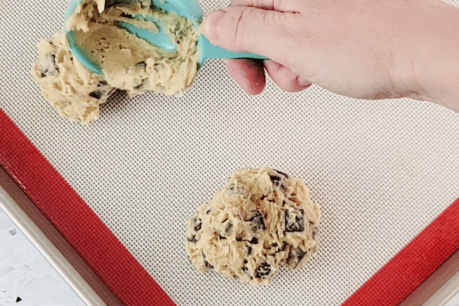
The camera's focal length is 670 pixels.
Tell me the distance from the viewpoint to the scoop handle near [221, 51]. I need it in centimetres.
36.5 cm.

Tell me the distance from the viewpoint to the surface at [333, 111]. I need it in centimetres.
44.4 cm.

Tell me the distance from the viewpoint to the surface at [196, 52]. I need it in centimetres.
38.1 cm.

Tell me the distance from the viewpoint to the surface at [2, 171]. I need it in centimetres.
43.5 cm.

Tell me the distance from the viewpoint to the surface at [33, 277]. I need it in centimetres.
44.6 cm.

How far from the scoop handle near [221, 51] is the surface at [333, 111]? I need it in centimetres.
Around 11.5 cm.

